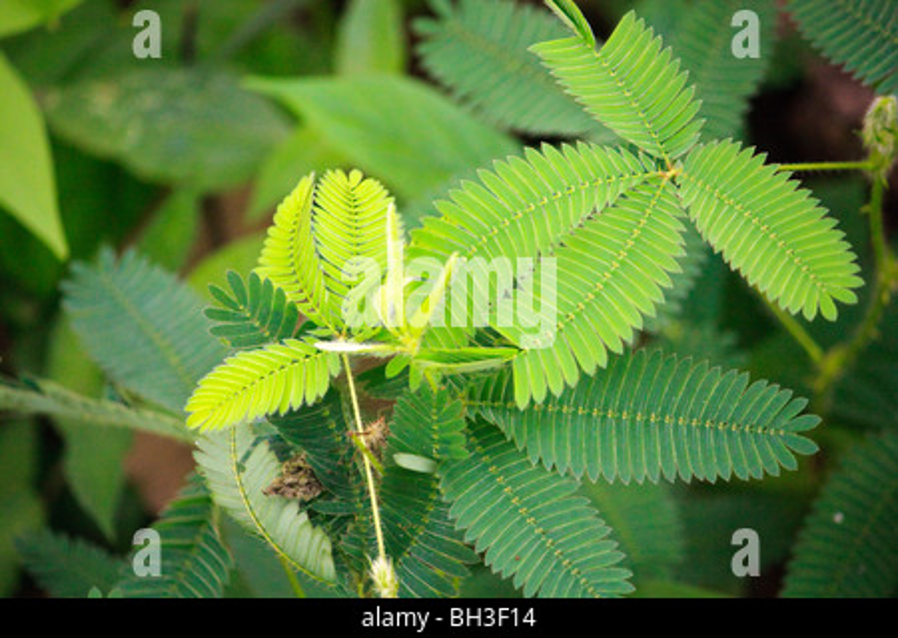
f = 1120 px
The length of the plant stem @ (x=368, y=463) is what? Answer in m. 0.032
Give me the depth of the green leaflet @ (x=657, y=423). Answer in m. 0.174
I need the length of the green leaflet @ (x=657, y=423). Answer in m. 0.053
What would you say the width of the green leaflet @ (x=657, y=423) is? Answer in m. 0.019
